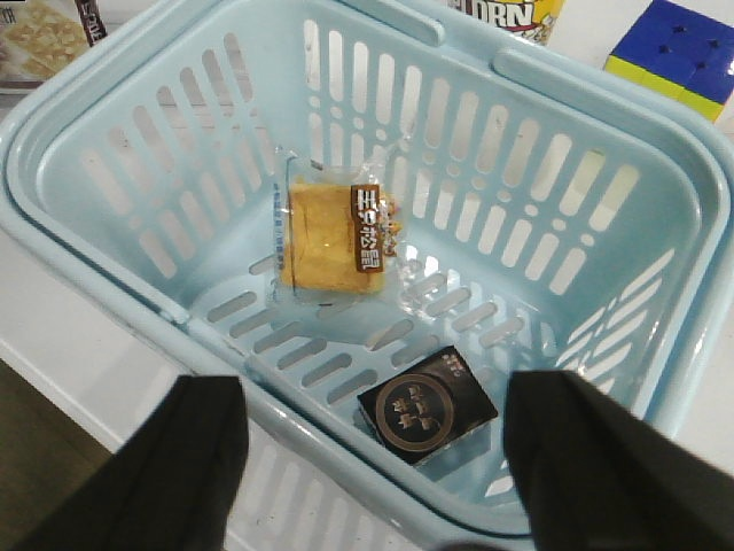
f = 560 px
the black tissue packet near (427, 404) depth (from camera) (m):
0.36
lens-to-point at (465, 77) distance (m):
0.32
the wrapped bread near (333, 235) distance from lens (m):
0.39
shallower of the coloured cube near (677, 52) and the point at (96, 85):
point at (96, 85)
the point at (95, 317) distance from lens (m):
0.43
the point at (528, 293) observed depth (m):
0.42
measured depth of the point at (263, 333) (m):
0.41
lens-to-point at (289, 304) distance (m):
0.42
